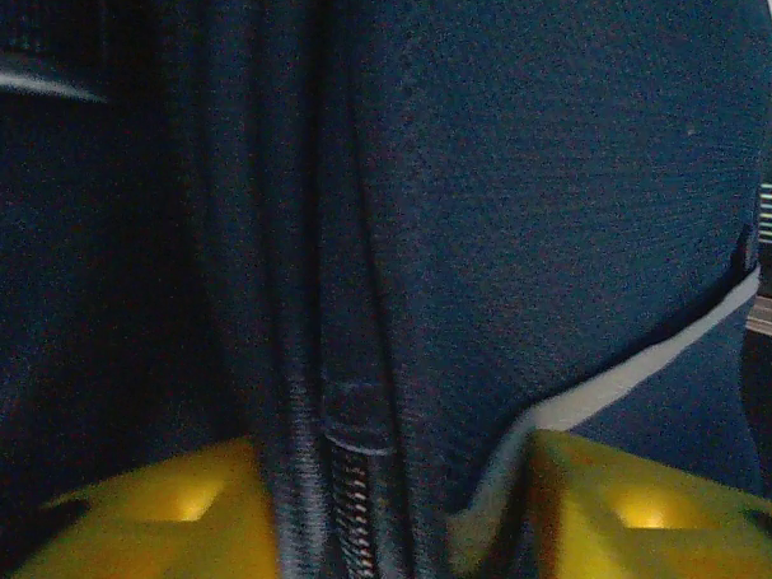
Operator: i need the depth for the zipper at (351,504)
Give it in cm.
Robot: 7.3 cm
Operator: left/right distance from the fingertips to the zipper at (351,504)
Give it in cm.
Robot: left by 0.9 cm
